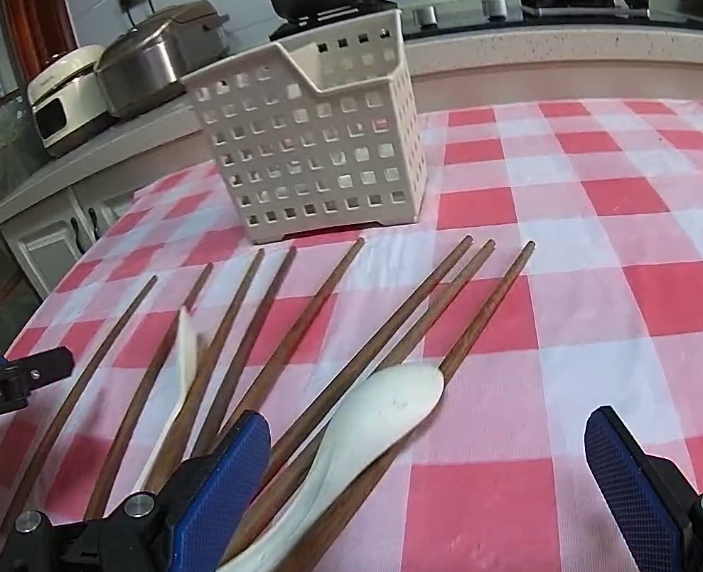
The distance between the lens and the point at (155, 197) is 59.3 centimetres.
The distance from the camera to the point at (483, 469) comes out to 15.3 centimetres.
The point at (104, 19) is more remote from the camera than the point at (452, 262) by 78.7 centimetres.
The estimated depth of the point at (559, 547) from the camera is 11.8 centimetres.
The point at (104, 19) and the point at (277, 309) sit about 139.0 centimetres from each other.
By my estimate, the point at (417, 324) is 22.7 centimetres from the camera.
